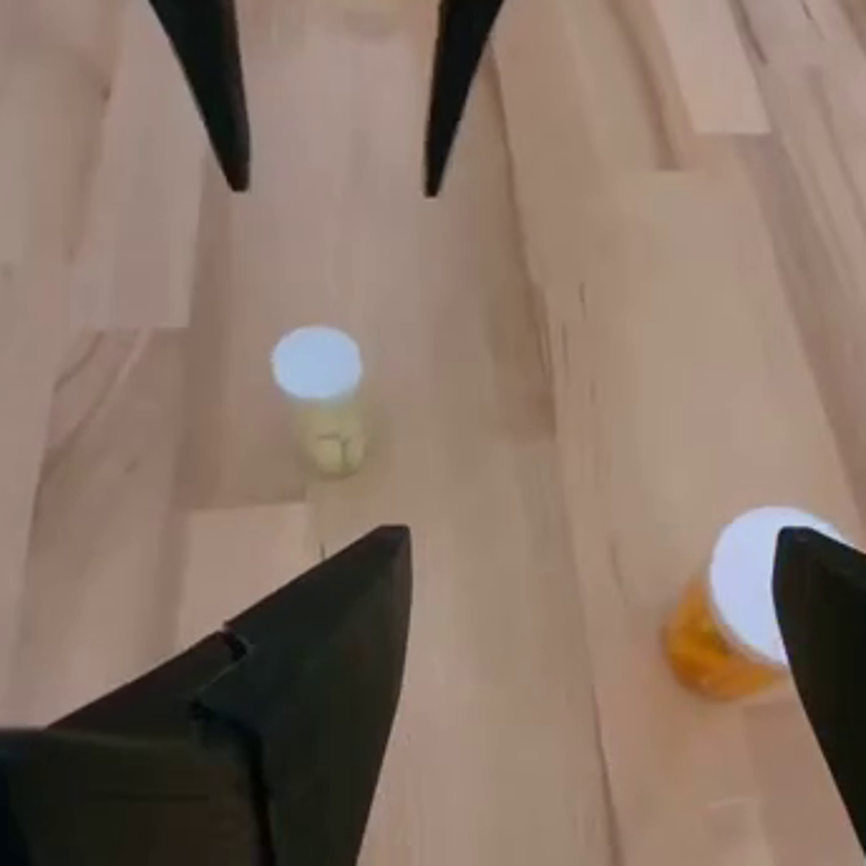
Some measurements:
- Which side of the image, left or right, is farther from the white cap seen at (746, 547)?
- Left.
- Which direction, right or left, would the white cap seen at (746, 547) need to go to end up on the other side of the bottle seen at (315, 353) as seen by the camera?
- Left.
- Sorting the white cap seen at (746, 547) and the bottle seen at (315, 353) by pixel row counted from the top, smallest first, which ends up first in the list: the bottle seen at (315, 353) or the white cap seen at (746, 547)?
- The bottle.
